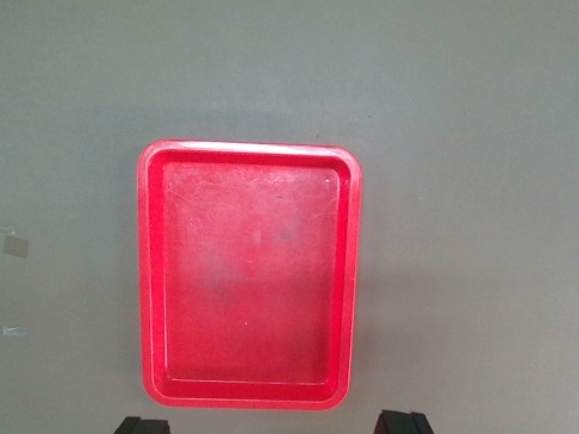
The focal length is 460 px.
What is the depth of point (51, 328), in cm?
59.9
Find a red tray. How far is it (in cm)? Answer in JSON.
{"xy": [249, 227], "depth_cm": 57.8}
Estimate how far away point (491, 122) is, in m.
0.563
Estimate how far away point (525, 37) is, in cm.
54.6
